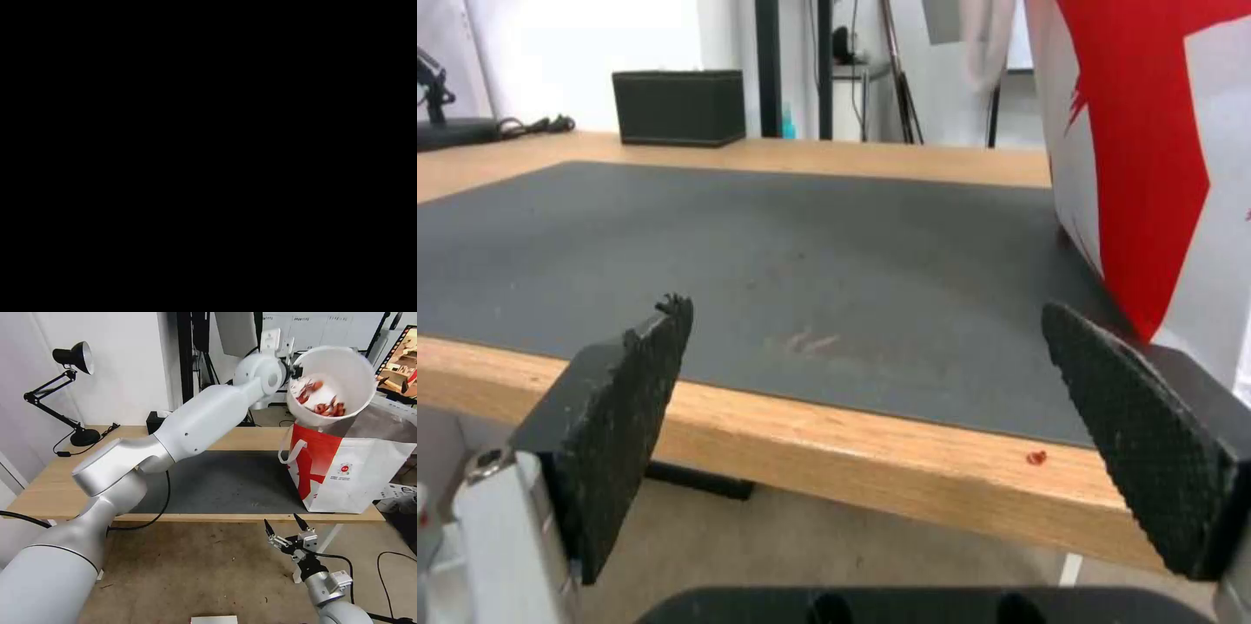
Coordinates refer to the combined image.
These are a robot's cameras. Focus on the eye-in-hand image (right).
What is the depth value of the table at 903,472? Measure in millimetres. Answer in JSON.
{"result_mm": 186}
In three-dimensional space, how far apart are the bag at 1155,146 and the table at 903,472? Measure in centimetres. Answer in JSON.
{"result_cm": 16.3}
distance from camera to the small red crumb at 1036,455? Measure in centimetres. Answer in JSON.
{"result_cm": 18.7}
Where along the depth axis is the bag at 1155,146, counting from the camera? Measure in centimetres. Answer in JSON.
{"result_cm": 19.6}
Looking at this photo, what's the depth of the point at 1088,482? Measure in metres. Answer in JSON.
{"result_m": 0.177}
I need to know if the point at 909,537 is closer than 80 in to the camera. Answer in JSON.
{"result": true}
